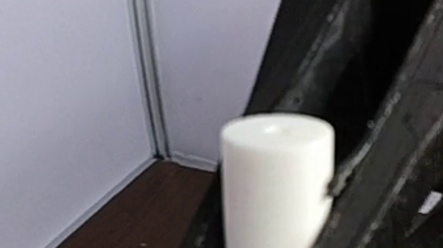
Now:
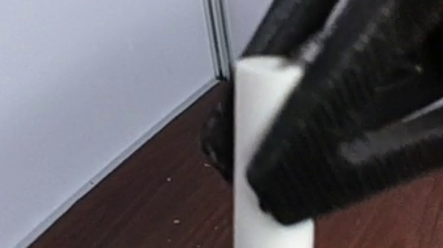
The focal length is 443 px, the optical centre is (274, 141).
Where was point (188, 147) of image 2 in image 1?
[126, 227]
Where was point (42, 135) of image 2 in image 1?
out of view
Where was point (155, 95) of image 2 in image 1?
[94, 175]
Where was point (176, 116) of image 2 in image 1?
[115, 195]
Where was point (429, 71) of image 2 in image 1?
moved
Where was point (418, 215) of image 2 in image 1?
out of view
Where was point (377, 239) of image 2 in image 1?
out of view
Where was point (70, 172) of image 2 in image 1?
out of view
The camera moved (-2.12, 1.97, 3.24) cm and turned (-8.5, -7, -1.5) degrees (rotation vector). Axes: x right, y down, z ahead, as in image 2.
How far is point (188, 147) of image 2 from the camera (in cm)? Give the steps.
Same point in image 1: (126, 227)
Lens distortion: too large to triangulate
Depth ≈ 67.5 cm
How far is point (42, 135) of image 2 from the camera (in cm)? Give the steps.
Same point in image 1: out of view, so can't triangulate
Depth ≈ 55.4 cm
